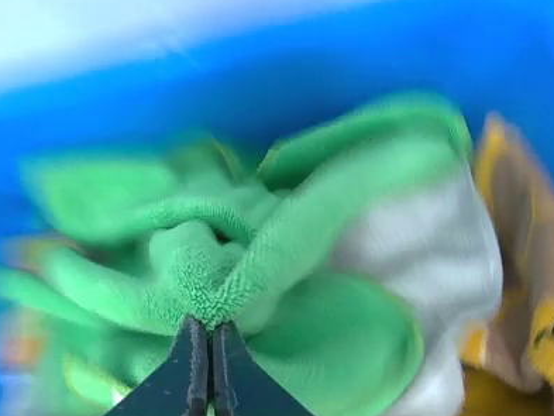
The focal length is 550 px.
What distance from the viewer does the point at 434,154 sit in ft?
0.875

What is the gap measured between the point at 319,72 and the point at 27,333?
245 mm

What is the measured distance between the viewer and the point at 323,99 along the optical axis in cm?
34.0

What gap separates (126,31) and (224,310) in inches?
7.21

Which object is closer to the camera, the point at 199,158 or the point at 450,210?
the point at 450,210

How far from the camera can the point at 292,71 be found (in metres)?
0.309

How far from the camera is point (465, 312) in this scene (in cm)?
27.8

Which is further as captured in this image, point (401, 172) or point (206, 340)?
point (401, 172)

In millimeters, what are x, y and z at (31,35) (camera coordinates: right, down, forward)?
(-121, -85, 267)

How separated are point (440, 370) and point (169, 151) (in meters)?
0.203

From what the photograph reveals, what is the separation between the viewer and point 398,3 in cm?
29.3

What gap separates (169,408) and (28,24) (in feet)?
0.778

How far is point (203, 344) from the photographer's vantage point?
117 millimetres

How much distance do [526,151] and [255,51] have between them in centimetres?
16.6

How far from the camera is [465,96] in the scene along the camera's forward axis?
35.4cm

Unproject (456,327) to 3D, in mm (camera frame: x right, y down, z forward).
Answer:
(87, 59, 275)

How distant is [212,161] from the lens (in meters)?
0.340

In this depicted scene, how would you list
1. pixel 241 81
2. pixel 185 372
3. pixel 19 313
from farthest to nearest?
pixel 19 313 > pixel 241 81 > pixel 185 372

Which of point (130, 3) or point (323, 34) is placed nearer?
point (130, 3)

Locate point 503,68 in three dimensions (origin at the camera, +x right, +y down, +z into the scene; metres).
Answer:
(0.124, -0.076, 0.324)

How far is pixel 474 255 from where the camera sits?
282 mm

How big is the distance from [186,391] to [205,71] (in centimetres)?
22.9

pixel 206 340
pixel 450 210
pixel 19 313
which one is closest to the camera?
pixel 206 340
